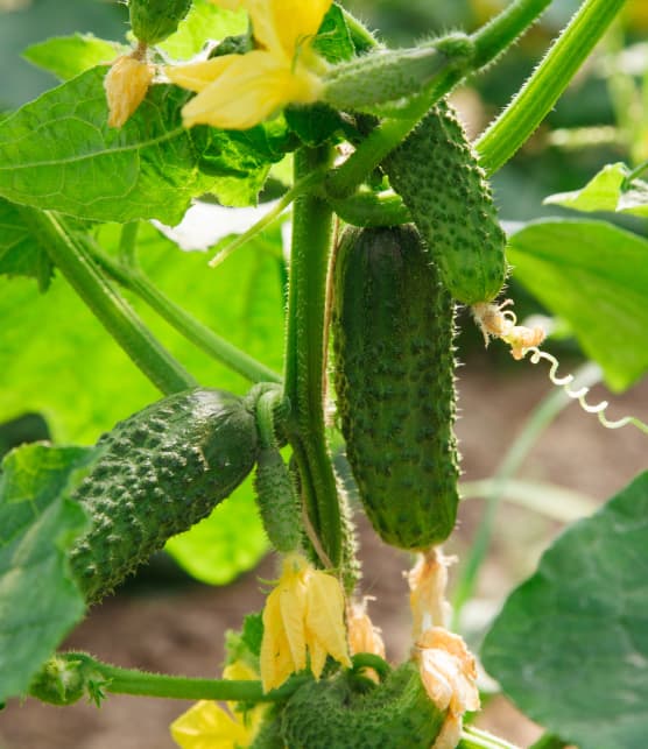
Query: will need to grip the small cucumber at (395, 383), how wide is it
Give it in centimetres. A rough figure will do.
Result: about 4 centimetres
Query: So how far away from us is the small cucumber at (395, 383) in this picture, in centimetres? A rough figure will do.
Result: about 59 centimetres
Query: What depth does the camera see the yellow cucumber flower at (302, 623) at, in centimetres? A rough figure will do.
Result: about 57 centimetres
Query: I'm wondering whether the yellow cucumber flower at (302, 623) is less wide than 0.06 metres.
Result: yes
